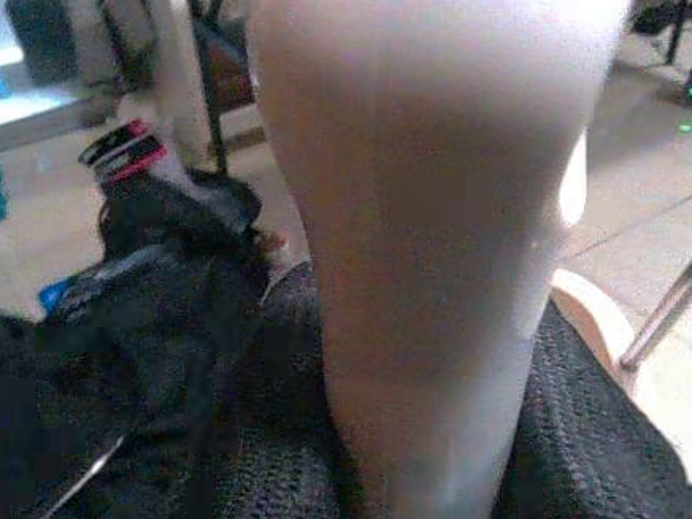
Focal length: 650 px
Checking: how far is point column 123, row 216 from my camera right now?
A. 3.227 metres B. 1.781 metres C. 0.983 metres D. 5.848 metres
C. 0.983 metres
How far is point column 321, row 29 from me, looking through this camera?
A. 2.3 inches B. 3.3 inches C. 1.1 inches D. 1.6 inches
A. 2.3 inches
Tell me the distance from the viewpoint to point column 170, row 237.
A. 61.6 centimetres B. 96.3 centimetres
B. 96.3 centimetres
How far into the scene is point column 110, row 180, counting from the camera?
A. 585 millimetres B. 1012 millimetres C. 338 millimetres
B. 1012 millimetres
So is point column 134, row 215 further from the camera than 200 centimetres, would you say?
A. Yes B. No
B. No
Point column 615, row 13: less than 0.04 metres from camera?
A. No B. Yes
A. No
